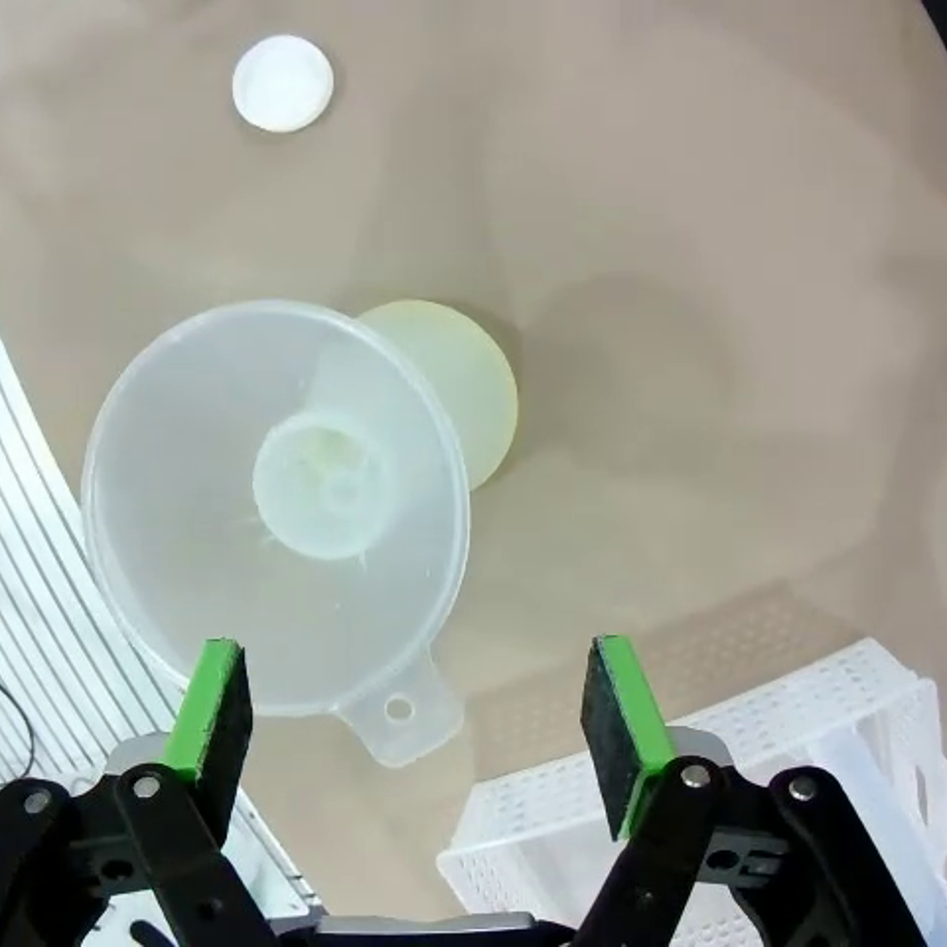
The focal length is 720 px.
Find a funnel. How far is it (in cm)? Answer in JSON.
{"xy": [277, 478], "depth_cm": 21.6}
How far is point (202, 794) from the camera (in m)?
0.10
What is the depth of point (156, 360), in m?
0.17
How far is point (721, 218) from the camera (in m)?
0.31
